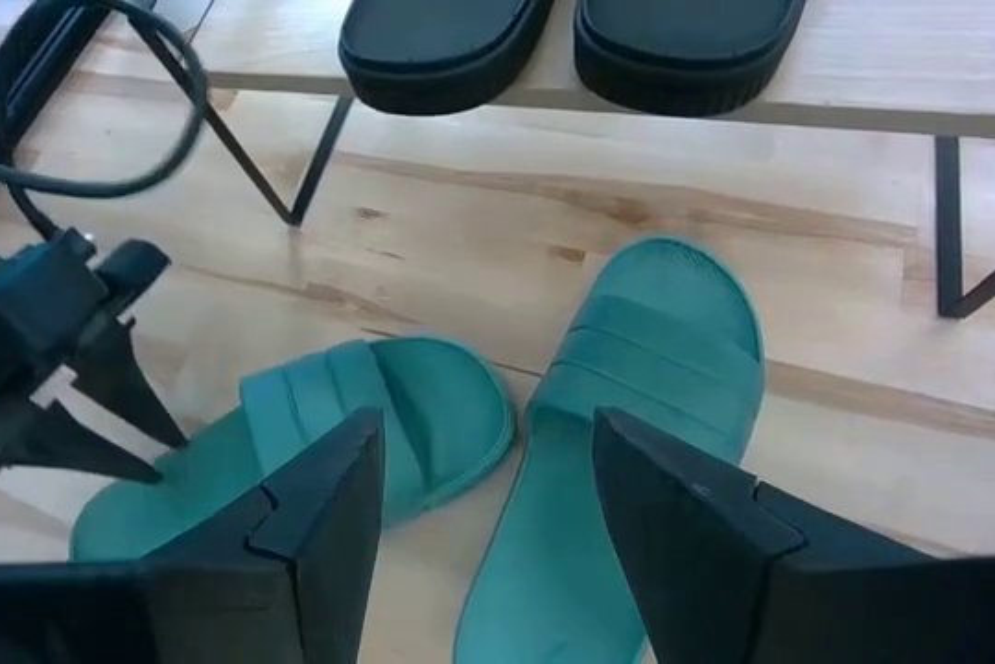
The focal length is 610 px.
The separation between the fingertips and the black slide at (677, 56) measures 160mm.
